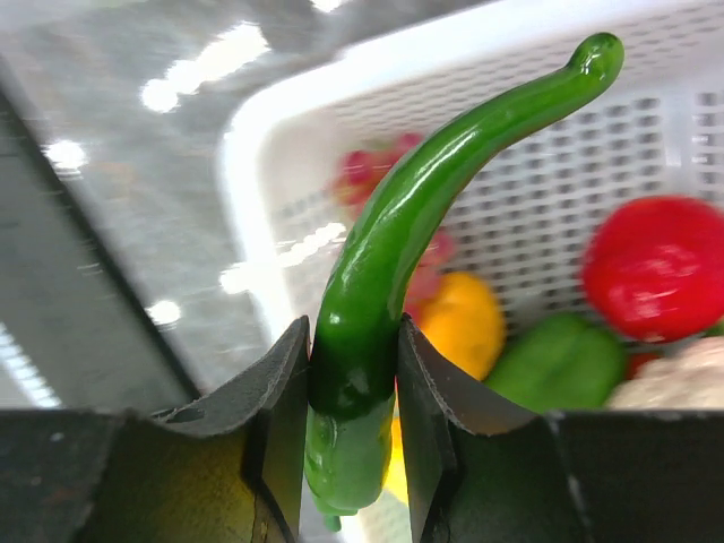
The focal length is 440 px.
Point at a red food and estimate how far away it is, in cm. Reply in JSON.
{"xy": [652, 276], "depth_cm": 21.6}
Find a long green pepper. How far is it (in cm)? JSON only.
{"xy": [358, 322], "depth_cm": 12.2}
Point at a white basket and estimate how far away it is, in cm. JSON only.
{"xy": [649, 138], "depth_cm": 25.4}
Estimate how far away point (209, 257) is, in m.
0.316
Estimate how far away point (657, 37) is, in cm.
18.1
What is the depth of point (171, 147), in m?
0.293
